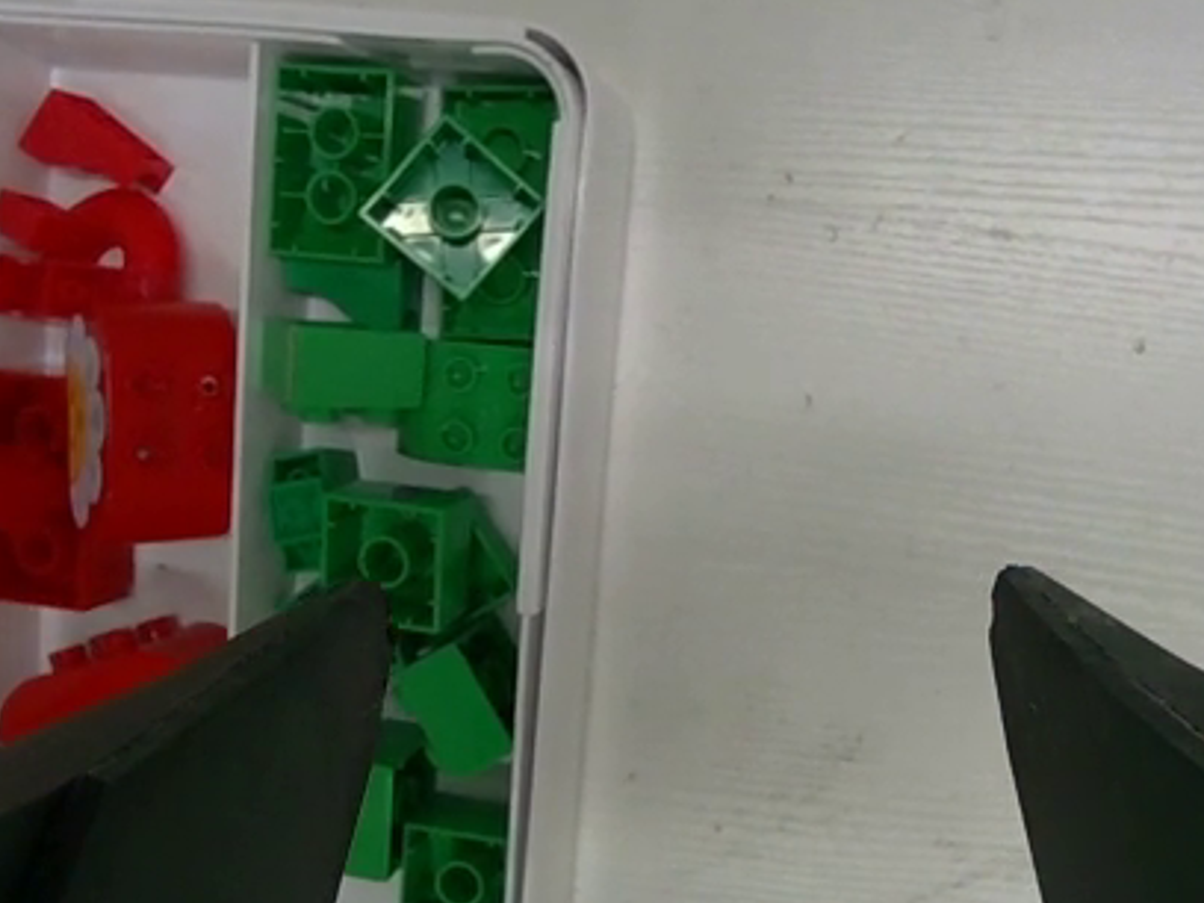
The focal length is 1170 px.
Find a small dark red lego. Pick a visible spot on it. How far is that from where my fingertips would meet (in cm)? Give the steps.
Where the fingertips would meet: at (687, 598), depth ≈ 14.9 cm
Small dark red lego: at (69, 131), depth ≈ 30.6 cm
Forward = object depth − fingertip depth = 30.6 − 14.9 = 15.7 cm
Right of the fingertips ≈ -16.9 cm
Down from the fingertips ≈ -10.3 cm
Straight-line distance = √(forward² + right² + down²) = √(15.7² + (-16.9)² + (-10.3)²) = 25.3 cm
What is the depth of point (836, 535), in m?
0.316
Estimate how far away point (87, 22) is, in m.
0.282
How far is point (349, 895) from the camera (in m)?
0.335
